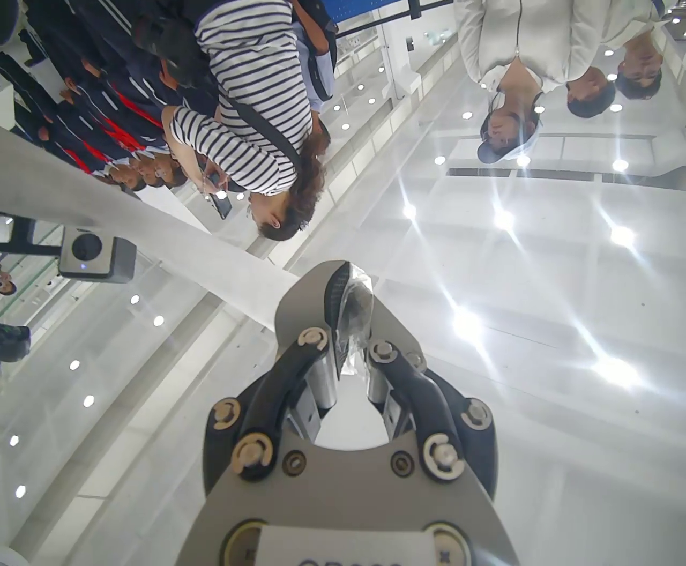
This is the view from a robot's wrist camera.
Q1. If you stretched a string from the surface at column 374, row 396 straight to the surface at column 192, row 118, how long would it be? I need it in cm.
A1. 77.6 cm

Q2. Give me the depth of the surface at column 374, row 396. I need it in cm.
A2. 9.2 cm

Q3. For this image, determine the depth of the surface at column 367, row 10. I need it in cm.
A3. 167.5 cm

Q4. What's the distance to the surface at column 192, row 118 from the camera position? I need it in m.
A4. 0.598 m

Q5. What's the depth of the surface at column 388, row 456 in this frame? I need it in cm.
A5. 6.0 cm

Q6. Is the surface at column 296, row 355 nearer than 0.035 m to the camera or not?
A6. No

